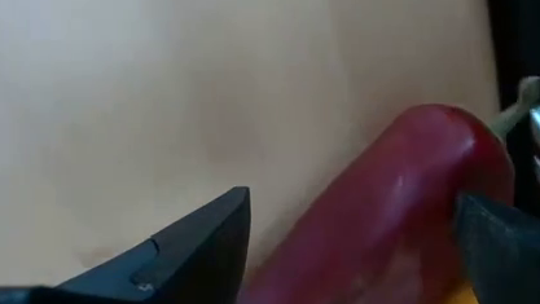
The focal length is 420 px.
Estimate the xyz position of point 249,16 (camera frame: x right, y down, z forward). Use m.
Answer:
(-0.006, -0.039, 0.118)

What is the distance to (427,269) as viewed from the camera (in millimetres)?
123

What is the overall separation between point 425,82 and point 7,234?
137 millimetres

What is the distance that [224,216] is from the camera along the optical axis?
0.085 metres

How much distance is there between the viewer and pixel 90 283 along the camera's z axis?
0.061 m

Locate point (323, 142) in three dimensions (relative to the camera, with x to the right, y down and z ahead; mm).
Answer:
(17, -3, 135)

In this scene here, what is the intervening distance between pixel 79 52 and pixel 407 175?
0.312ft

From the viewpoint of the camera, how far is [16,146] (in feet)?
0.402

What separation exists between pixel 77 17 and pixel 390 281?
0.113 m

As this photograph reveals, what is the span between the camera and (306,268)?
12.4cm

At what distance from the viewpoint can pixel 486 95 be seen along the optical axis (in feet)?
0.450

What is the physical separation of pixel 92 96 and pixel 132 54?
0.64 inches

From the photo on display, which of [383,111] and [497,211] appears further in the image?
[383,111]

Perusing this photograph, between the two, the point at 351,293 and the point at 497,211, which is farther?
the point at 351,293

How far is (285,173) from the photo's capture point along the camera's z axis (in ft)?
0.450

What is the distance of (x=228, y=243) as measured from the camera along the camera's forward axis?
8.6 centimetres

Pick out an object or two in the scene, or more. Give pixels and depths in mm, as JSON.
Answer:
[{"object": "red chili", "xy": [383, 217], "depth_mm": 114}]

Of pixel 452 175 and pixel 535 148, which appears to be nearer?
pixel 452 175
